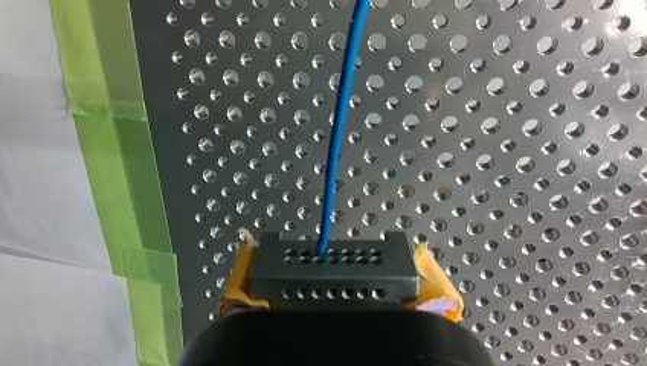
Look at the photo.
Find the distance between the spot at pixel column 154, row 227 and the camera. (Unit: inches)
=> Looks like 12.2in.
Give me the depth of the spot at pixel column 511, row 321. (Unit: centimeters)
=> The camera is 28.4cm from the spot at pixel column 511, row 321.
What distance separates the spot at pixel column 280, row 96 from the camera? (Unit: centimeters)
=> That's 25.5cm.
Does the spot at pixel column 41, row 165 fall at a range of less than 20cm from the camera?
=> No.
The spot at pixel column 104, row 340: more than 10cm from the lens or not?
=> Yes.
